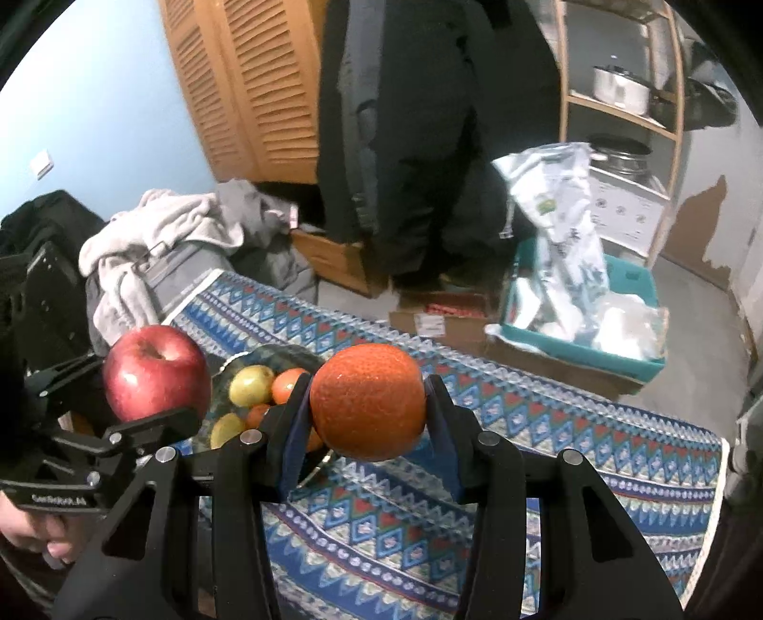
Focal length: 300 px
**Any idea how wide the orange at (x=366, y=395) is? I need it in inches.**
1.6 in

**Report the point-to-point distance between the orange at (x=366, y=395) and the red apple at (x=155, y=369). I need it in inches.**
4.4 in

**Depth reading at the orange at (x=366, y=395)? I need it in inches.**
3.6 in

